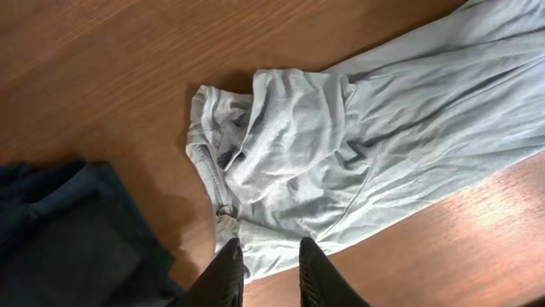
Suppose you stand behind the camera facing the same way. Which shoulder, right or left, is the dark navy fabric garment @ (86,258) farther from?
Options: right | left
right
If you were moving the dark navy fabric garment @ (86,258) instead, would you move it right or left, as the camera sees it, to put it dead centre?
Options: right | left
right
